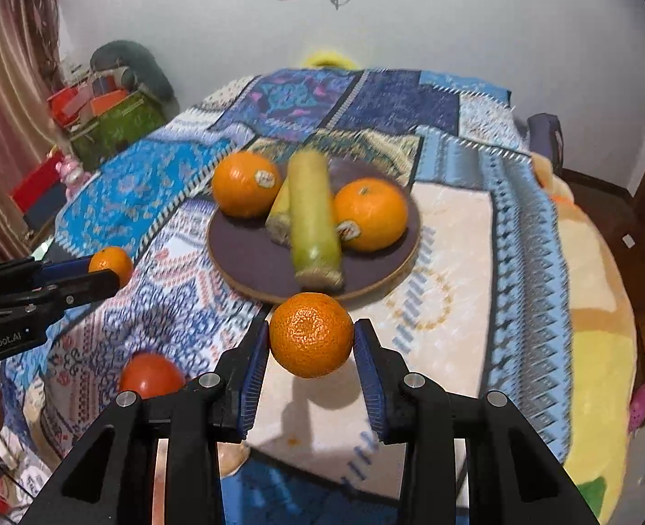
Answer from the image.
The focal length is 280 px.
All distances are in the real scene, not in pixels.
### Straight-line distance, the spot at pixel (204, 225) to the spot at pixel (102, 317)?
146 mm

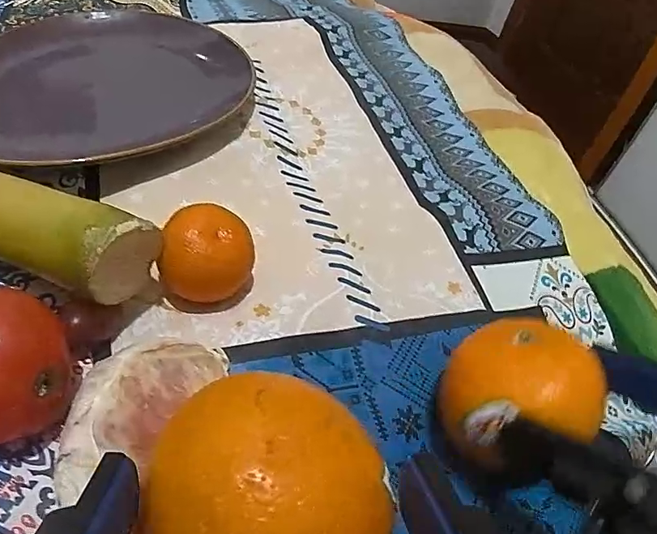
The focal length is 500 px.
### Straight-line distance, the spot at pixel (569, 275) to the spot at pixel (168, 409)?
231 mm

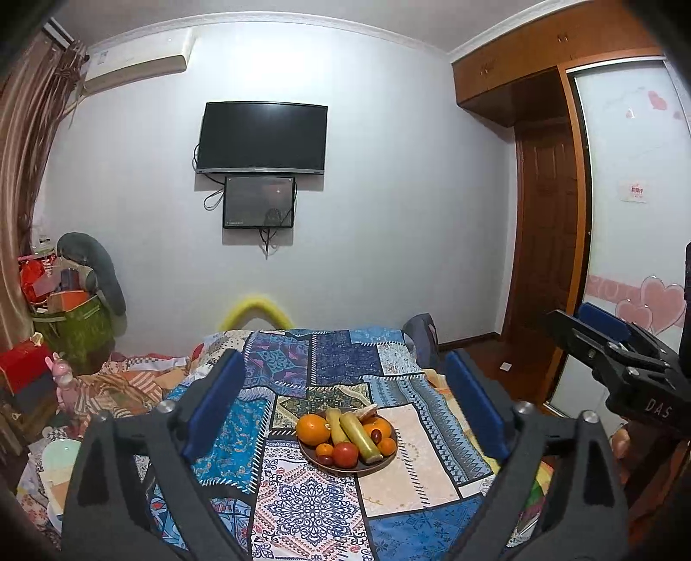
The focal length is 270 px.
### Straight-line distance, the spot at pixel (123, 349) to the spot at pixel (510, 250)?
3154 mm

